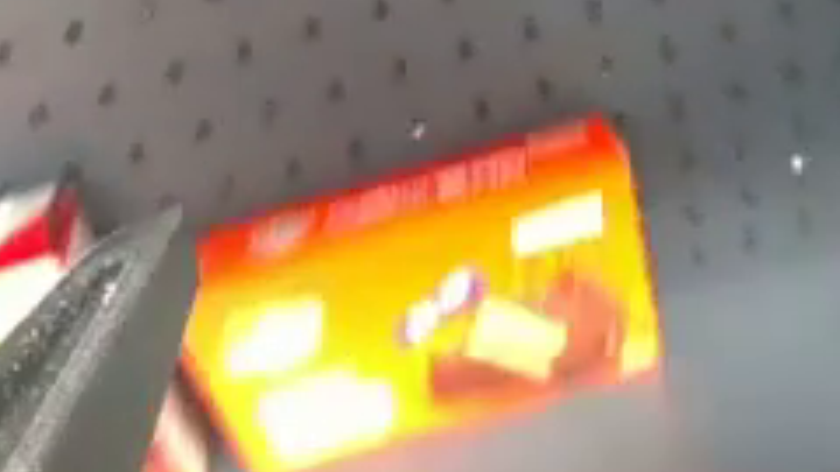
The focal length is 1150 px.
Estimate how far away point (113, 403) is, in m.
0.102
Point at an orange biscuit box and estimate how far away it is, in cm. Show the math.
Pixel: (425, 298)
Endpoints: (384, 182), (455, 423)
Size in pixels = √((455 − 384)² + (423 − 182)²) = 251 px
True size ≈ 10.0 cm
Distance = focal length × true size ÷ size in pixels = 1150 × 10.0 ÷ 251 = 45.8 cm
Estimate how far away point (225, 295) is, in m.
0.398
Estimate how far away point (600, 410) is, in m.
0.453
